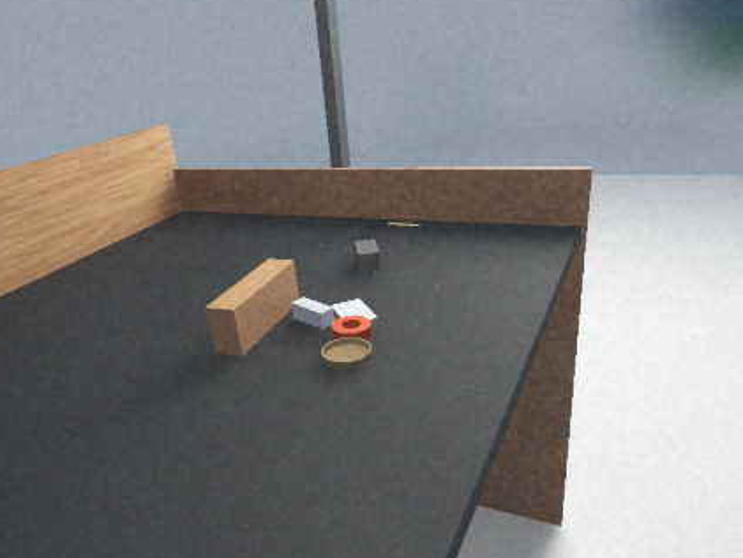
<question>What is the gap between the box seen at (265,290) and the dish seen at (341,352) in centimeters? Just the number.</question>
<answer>12.5</answer>
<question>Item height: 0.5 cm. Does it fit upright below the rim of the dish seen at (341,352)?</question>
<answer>Yes.</answer>
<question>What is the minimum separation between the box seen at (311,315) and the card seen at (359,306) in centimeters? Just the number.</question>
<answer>1.7</answer>
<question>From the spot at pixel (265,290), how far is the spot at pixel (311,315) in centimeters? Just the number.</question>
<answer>8.6</answer>
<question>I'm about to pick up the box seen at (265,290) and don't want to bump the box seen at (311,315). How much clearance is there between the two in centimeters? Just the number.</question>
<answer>2.0</answer>
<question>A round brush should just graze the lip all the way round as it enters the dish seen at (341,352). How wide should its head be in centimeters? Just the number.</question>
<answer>7.1</answer>
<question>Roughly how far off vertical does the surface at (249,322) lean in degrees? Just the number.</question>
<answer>0</answer>
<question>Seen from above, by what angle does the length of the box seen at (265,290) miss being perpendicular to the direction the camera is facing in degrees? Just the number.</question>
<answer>70</answer>
